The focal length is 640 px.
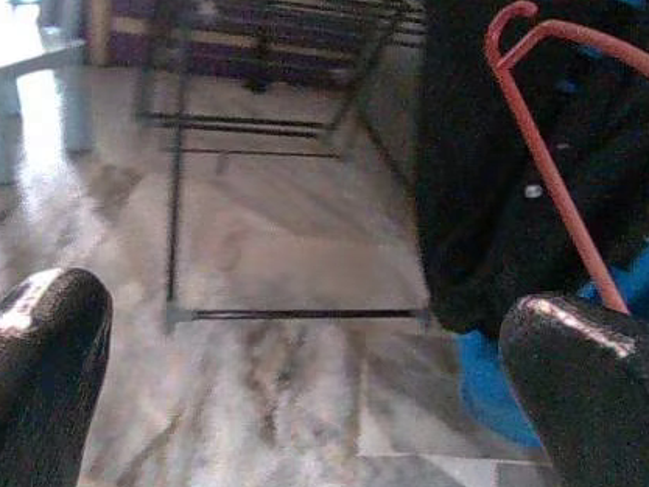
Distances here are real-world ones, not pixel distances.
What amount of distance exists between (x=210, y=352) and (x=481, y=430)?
0.522 metres

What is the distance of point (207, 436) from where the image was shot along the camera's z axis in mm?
1019

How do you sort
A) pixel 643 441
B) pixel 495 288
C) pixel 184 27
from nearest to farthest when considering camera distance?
pixel 643 441 → pixel 495 288 → pixel 184 27

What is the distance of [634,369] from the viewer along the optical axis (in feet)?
0.254

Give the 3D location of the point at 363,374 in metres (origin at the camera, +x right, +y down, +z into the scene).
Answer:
(0.074, 0.250, 1.220)

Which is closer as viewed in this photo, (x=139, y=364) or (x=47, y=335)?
(x=47, y=335)

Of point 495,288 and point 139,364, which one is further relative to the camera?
point 139,364

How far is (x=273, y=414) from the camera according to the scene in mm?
1088

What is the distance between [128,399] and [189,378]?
114 mm

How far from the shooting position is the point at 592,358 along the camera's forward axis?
3.33 inches

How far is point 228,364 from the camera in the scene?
1155 mm

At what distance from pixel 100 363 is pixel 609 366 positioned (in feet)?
0.234

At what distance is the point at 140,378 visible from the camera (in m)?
1.079

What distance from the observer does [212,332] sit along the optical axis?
47.69 inches

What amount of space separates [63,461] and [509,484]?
115.4cm

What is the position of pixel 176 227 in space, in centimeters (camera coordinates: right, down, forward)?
(-26.4, -2.8, 112.2)

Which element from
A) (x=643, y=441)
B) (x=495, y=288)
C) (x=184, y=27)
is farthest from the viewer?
(x=184, y=27)

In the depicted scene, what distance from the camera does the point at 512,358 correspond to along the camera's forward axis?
0.335 feet

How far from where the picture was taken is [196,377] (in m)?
1.113

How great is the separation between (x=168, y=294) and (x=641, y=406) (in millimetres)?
1130

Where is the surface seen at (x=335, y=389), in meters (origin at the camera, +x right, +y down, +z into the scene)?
(0.020, 0.270, 1.172)
